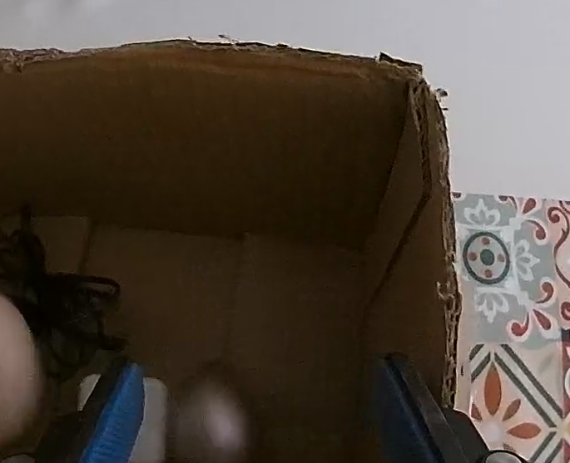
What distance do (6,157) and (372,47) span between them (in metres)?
0.259

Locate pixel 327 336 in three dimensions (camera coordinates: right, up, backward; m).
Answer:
(0.022, -0.053, -0.256)

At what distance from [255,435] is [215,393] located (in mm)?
30

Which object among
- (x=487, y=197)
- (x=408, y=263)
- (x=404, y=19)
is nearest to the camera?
(x=408, y=263)

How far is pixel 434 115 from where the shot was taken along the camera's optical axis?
0.141 metres

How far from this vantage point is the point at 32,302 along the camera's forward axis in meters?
0.251

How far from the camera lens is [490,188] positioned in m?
0.303

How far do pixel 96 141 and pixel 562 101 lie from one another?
31.9cm

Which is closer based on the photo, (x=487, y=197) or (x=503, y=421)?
(x=503, y=421)

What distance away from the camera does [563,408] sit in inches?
9.66

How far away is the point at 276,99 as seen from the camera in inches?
6.46

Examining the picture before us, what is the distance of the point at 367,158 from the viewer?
0.190 meters

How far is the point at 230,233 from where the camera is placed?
0.905 feet

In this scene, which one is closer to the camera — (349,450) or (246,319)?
(349,450)

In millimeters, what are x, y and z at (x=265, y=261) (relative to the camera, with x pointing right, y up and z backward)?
(-10, -16, -269)

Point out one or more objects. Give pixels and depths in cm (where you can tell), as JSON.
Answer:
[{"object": "worktop", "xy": [541, 12], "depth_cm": 37.4}, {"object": "black tangled cable", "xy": [58, 295]}]

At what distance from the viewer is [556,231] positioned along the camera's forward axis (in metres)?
0.289
